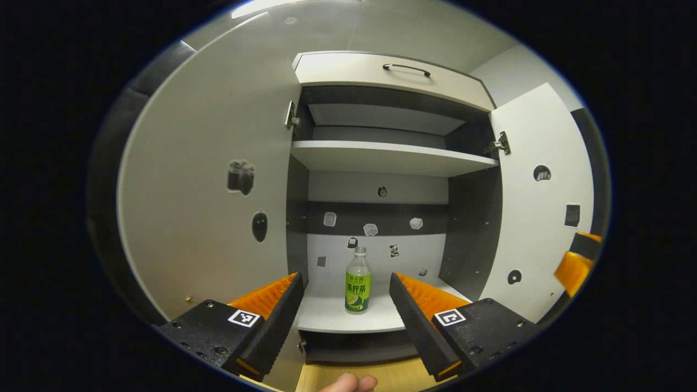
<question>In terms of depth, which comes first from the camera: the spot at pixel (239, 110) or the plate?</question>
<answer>This image doesn't seem to have a plate in it.</answer>
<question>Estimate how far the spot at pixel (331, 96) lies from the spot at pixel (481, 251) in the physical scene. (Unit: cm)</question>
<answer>56.0 centimeters</answer>
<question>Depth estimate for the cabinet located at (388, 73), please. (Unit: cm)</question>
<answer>28.1 centimeters</answer>
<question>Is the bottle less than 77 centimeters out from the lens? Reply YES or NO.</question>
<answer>YES</answer>
